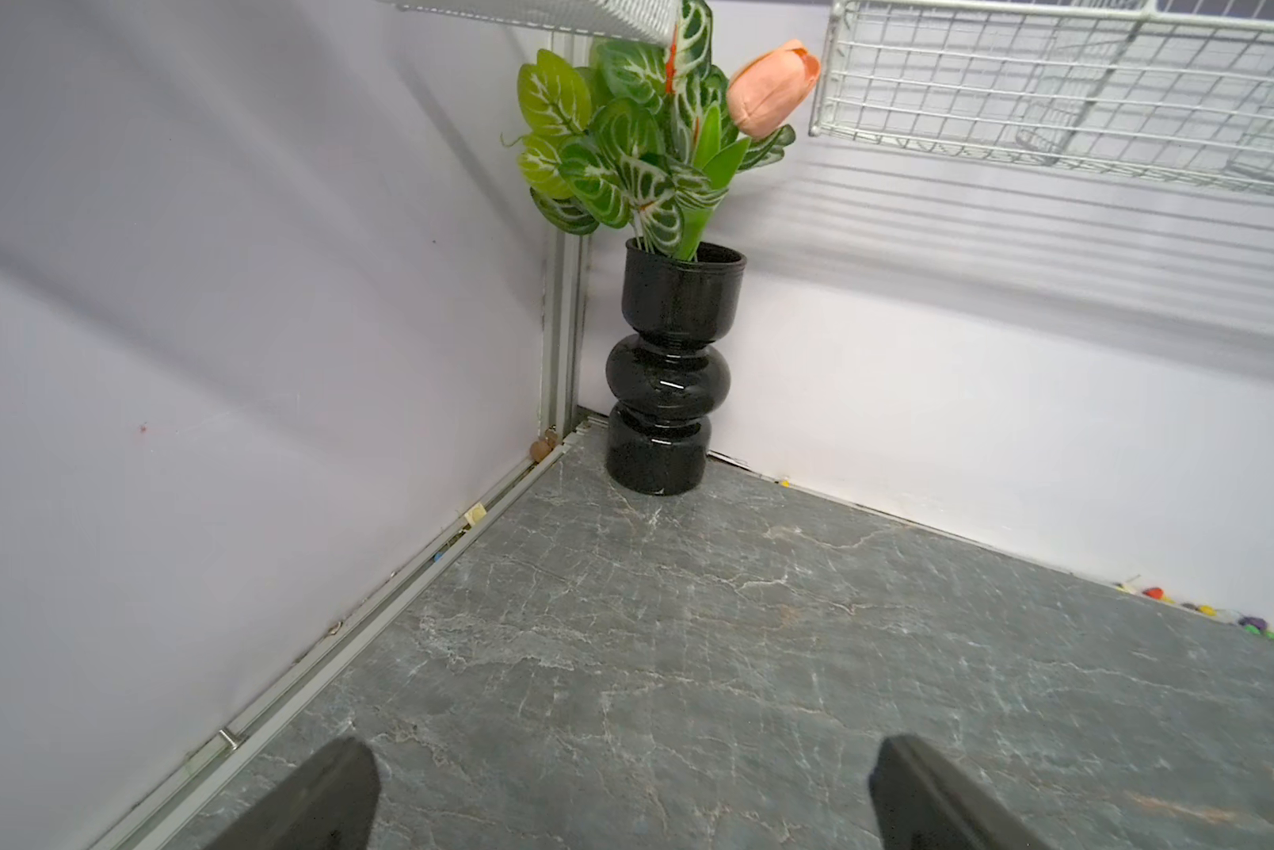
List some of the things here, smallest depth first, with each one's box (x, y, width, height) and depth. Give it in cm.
- pink artificial tulip: [727, 40, 94, 100]; 25.9 cm
- black glossy vase: [606, 240, 140, 255]; 40.8 cm

